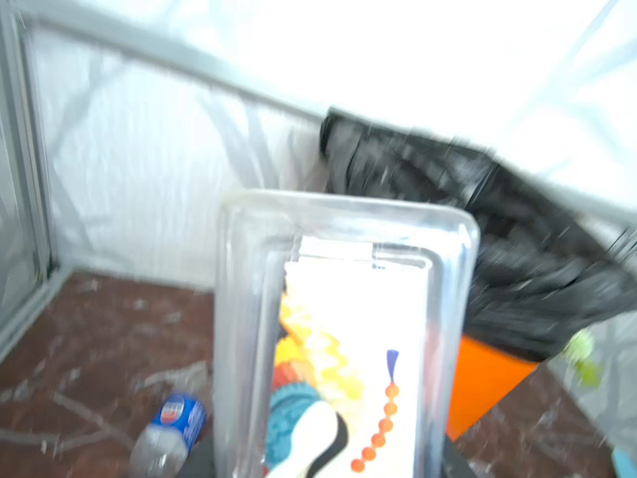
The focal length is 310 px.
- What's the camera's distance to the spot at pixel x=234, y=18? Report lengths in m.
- 0.446 m.
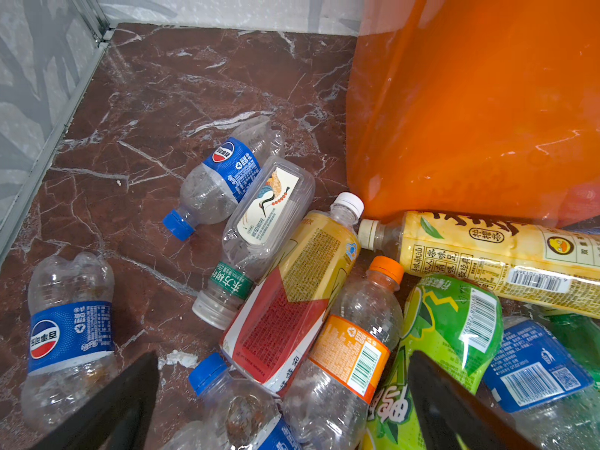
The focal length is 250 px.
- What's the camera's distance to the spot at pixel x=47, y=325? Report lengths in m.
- 0.189 m.
